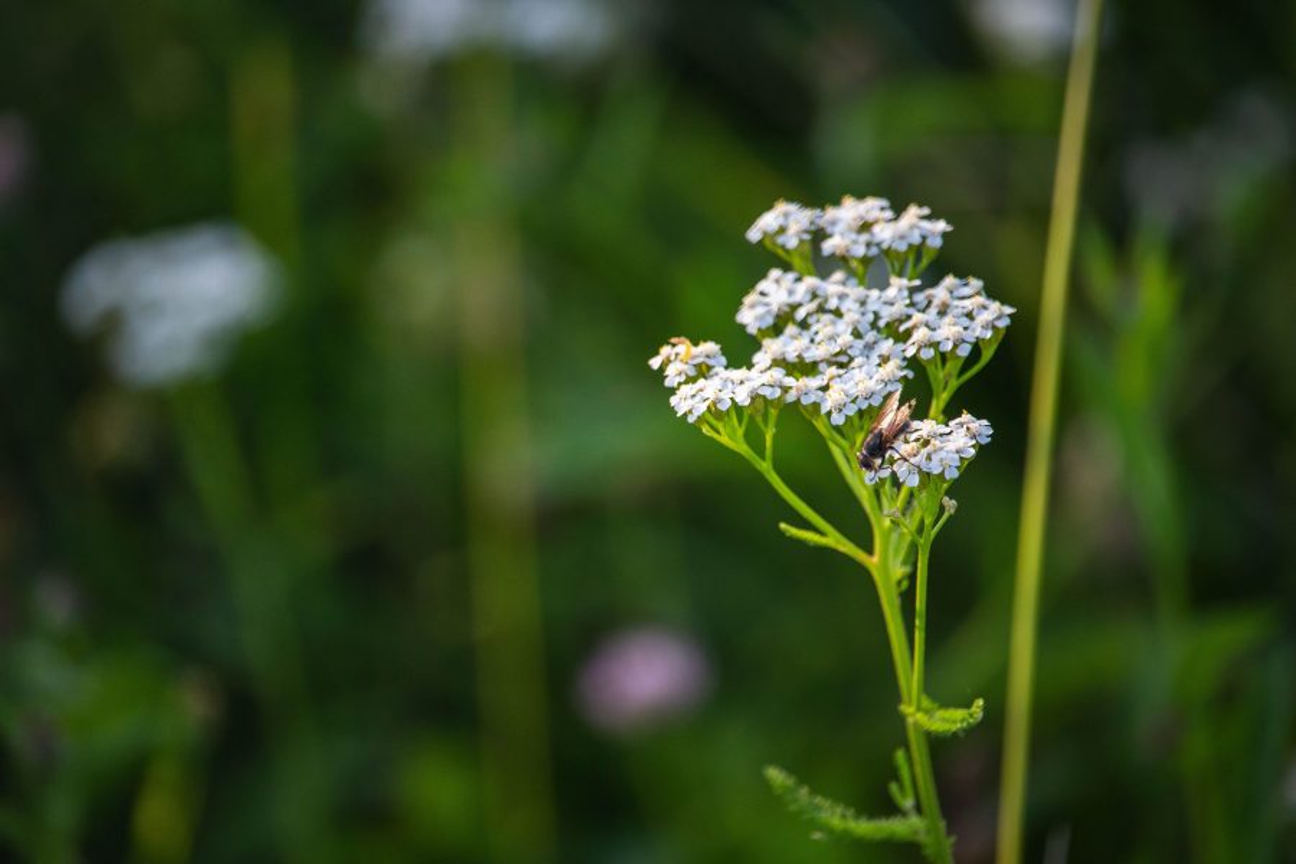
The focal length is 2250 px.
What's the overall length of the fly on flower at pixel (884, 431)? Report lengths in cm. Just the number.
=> 1.0
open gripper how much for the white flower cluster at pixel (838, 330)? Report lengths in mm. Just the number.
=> 45
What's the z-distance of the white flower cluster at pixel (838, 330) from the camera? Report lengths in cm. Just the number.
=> 27.5
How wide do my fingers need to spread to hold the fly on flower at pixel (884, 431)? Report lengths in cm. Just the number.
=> 0.3
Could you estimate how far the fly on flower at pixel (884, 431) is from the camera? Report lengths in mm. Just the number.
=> 270
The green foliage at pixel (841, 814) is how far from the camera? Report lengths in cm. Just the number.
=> 27.6
